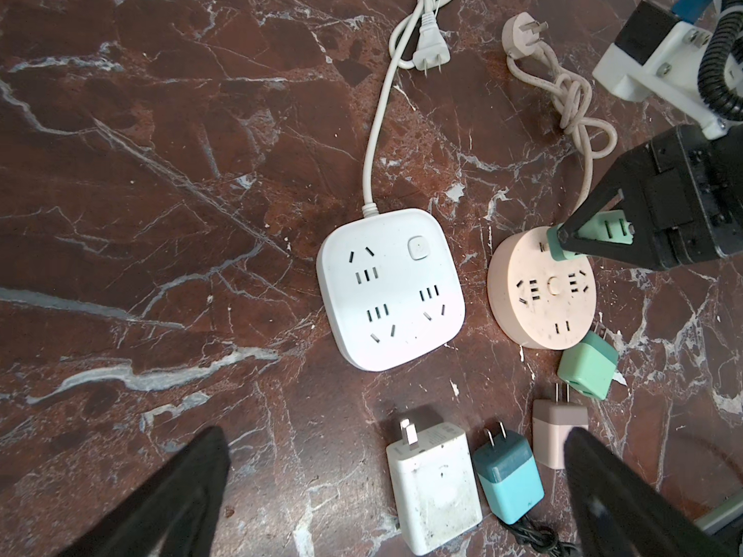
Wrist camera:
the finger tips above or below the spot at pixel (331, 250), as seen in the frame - Below.
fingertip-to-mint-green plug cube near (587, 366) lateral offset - 16.9cm to the right.
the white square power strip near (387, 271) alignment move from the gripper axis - 0.7cm to the left, then 3.1cm down.
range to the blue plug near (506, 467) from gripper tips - 20.5cm.
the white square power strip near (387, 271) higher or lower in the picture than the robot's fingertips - Higher.
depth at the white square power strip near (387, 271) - 24.1cm.
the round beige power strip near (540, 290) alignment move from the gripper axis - 12.3cm to the right, then 6.9cm down.
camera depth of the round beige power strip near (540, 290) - 29.3cm.
